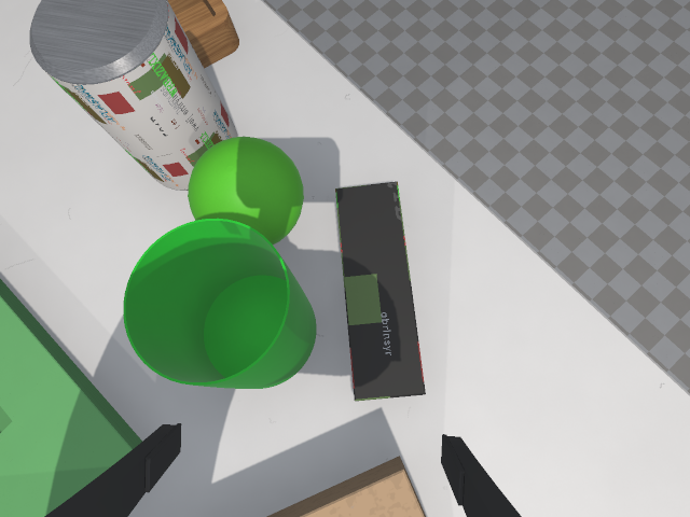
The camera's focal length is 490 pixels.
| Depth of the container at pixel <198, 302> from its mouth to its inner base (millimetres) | 91 mm |
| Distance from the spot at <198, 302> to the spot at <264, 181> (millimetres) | 82 mm |
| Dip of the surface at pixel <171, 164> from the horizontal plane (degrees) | 90 degrees |
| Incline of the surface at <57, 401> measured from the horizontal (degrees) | 0 degrees |
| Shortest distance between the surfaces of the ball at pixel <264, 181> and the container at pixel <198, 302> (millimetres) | 7 mm |
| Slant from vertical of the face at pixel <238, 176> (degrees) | 80 degrees |
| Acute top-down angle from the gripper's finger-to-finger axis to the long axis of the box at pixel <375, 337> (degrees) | 83 degrees |
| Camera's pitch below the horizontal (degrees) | 73 degrees |
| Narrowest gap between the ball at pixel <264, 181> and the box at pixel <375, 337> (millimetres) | 21 mm |
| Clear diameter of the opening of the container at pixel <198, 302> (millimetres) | 70 mm |
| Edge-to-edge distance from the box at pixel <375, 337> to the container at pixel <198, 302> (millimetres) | 19 mm |
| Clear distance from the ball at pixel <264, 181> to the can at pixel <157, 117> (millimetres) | 5 mm |
